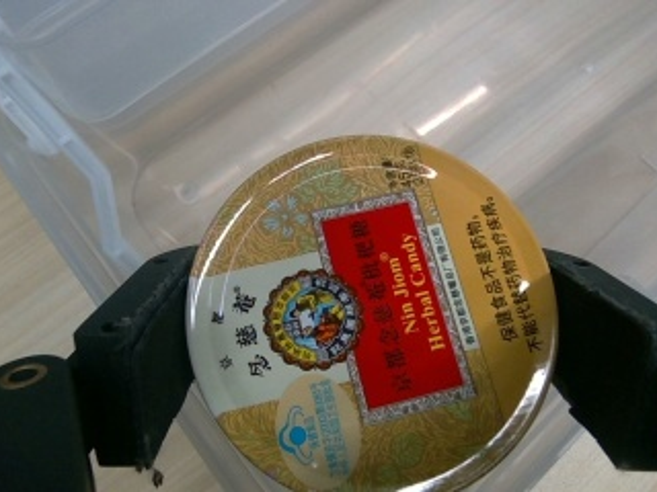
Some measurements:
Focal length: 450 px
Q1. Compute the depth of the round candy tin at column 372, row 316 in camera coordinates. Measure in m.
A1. 0.080 m

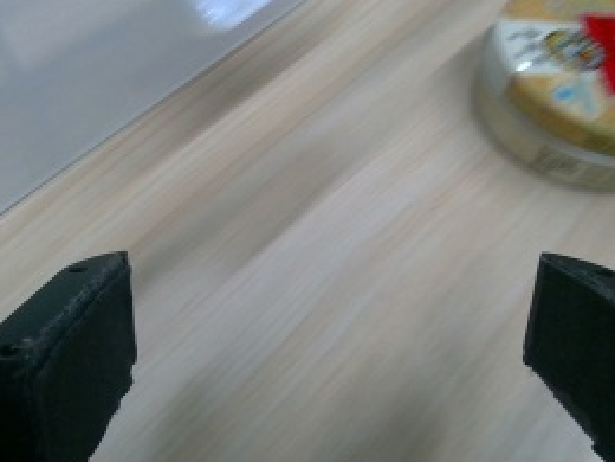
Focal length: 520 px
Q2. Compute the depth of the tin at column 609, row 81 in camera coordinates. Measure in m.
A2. 0.150 m

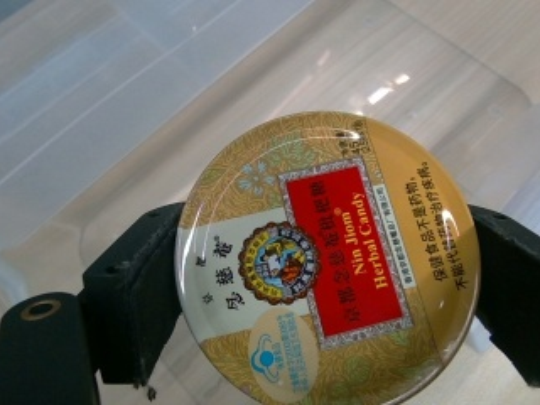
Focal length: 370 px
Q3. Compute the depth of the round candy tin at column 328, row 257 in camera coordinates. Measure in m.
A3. 0.079 m

